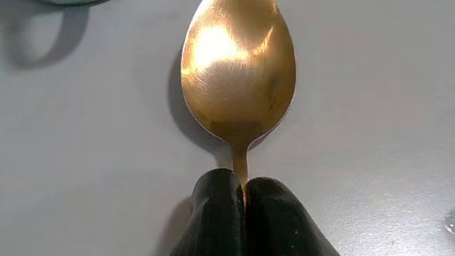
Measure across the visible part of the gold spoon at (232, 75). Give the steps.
True size: about 4.3 cm
Edge pixels: (182, 48), (288, 106)
Size in pixels = sqrt((288 - 182)^2 + (106 - 48)^2) = 121 px
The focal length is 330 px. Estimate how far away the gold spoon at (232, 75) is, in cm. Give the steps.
Distance = focal length * true size / size in pixels = 330 * 4.3 / 121 = 11.7 cm
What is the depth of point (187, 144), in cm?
12.3
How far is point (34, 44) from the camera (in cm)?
14.4
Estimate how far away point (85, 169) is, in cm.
12.4
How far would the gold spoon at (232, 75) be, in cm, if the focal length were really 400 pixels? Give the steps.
Distance = focal length * true size / size in pixels = 400 * 4.3 / 121 = 14.2 cm
